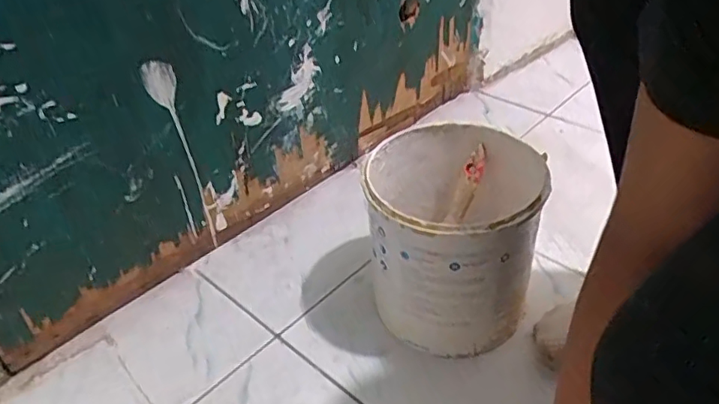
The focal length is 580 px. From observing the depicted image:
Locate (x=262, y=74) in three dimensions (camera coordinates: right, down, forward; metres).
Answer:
(-0.117, -0.153, 0.703)

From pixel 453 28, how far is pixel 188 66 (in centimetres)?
50.9

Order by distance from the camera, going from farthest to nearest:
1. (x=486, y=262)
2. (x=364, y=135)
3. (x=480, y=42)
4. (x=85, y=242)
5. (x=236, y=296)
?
(x=480, y=42)
(x=364, y=135)
(x=236, y=296)
(x=85, y=242)
(x=486, y=262)

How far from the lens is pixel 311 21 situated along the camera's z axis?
731 mm

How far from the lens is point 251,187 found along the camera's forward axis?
765 millimetres

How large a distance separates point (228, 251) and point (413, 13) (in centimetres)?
44.4

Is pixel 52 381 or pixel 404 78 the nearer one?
pixel 52 381

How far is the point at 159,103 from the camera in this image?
62.8cm

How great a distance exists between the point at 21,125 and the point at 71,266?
16.7 cm

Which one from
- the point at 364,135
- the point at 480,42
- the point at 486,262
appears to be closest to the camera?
the point at 486,262

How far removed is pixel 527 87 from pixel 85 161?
0.843 metres

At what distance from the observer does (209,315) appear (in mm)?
671

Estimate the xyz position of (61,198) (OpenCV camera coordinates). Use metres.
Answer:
(-0.301, -0.003, 0.590)

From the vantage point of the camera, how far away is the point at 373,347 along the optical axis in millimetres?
635

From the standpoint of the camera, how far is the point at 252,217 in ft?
2.591

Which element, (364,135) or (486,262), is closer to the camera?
(486,262)

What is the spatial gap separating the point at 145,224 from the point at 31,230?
4.70 inches

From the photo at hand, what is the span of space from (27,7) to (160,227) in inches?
11.83

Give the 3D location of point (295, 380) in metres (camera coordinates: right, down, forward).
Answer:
(-0.068, 0.188, 0.616)

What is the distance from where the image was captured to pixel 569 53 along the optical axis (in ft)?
4.003

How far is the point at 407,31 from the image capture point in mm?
881

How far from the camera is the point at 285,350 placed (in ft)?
2.113

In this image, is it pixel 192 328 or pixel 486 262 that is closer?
pixel 486 262
